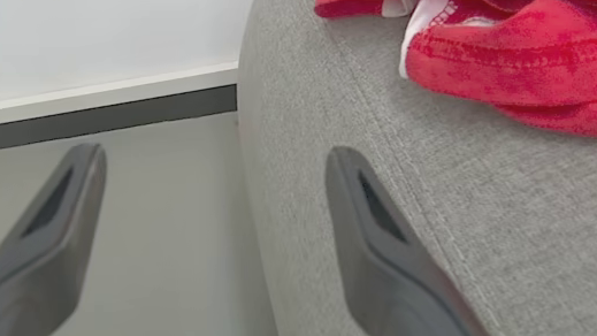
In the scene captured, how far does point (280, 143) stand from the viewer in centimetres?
26.3

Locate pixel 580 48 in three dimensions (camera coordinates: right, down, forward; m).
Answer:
(0.077, -0.033, 0.164)

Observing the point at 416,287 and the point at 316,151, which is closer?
the point at 416,287

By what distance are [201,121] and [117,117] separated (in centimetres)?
10.6

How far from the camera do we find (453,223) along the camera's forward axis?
0.567 ft

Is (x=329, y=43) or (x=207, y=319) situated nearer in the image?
(x=329, y=43)

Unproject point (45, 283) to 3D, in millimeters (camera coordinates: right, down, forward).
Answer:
(-37, 17, 78)

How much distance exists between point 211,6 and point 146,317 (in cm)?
33.4

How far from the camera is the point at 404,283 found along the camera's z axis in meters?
0.080

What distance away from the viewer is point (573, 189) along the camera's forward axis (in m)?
0.162

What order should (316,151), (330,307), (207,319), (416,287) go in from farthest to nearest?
(207,319)
(316,151)
(330,307)
(416,287)

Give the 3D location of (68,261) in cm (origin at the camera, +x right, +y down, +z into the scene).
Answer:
(-3.5, 1.4, 8.2)

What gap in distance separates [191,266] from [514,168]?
43.1 centimetres

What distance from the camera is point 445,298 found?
0.078 metres

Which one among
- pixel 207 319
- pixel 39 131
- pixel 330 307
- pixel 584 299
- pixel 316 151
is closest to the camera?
pixel 584 299

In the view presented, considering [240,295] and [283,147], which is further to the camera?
[240,295]

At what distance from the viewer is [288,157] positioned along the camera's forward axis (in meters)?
0.254

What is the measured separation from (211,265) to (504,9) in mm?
416

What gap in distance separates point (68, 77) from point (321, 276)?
20.49 inches

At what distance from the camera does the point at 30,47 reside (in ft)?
1.938

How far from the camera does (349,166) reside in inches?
4.10

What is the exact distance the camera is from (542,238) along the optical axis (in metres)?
0.158

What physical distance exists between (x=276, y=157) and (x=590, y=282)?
148 mm
